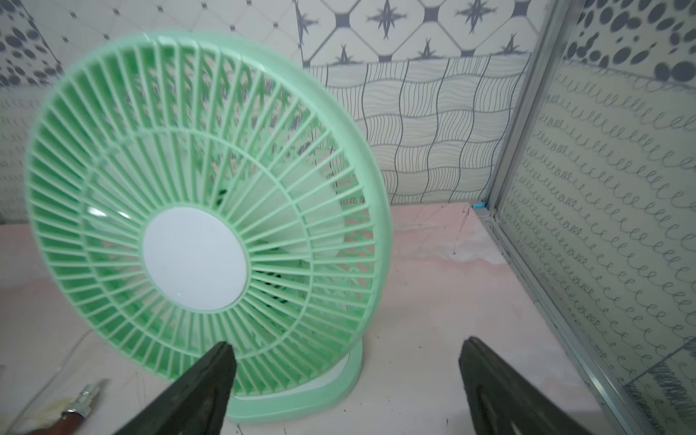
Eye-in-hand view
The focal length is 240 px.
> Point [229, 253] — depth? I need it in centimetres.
13.8 cm
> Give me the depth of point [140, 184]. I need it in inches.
5.3 in
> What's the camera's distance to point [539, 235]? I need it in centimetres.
44.8 cm
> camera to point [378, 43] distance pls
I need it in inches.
15.6 in
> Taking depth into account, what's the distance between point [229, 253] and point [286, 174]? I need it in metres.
0.055 m
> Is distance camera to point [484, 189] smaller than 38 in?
yep
